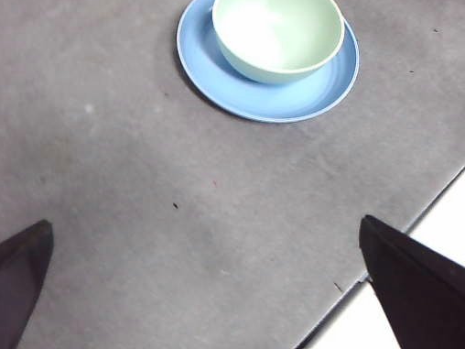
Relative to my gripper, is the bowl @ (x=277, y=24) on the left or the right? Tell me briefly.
Right, that's it.
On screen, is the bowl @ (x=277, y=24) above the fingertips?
Yes.
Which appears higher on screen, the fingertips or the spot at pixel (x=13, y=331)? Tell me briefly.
In the 2D image, the fingertips appear higher than the spot at pixel (x=13, y=331).
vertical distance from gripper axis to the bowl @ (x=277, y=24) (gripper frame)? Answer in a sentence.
Jog 1.5 cm up.
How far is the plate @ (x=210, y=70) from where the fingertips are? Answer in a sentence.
The gap is 34.5 cm.
